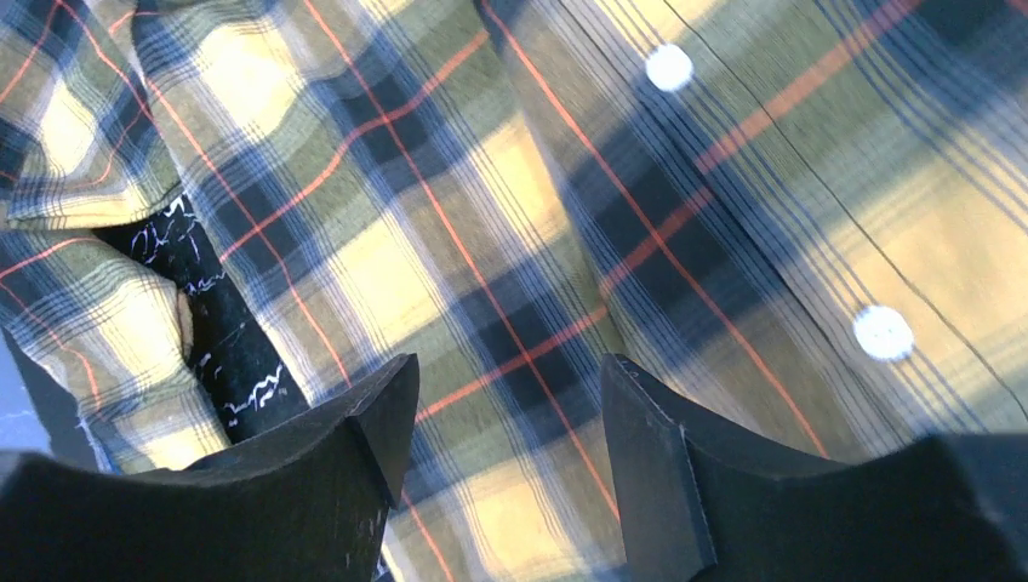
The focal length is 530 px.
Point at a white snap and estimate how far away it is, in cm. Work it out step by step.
Pixel: (883, 332)
Edges: (883, 306), (883, 360)
Size in pixels = 360 - 306 = 54 px
True size ≈ 1.5 cm
Depth = focal length × true size / size in pixels = 530 × 1.5 / 54 = 14.7 cm
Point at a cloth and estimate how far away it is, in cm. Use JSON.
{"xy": [497, 211], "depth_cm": 23.8}
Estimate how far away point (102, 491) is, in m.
0.040
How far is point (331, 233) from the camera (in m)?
0.275
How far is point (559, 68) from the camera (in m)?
0.183
